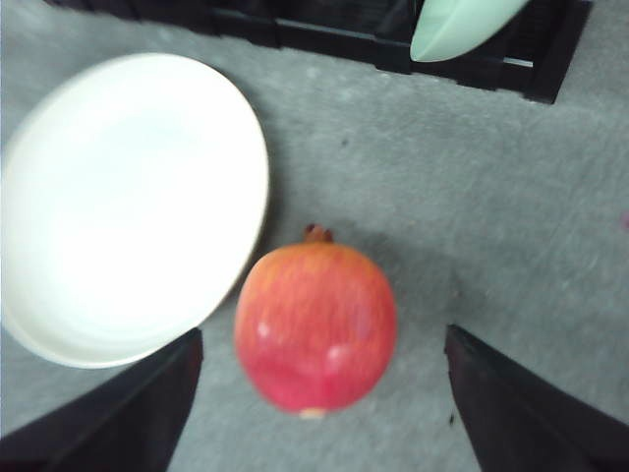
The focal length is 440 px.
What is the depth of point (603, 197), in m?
0.231
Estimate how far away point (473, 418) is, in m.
0.106
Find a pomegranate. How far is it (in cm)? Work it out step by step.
Position in the image: (315, 328)
Endpoints: (267, 255), (363, 395)
Apparent size = √((363 − 267)² + (395 − 255)²) = 170 px
Actual size ≈ 7.4 cm
Depth = focal length × actual size / apparent size = 440 × 7.4 / 170 = 19.2 cm
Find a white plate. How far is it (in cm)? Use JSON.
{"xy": [136, 171], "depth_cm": 30.6}
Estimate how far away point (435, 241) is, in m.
0.246
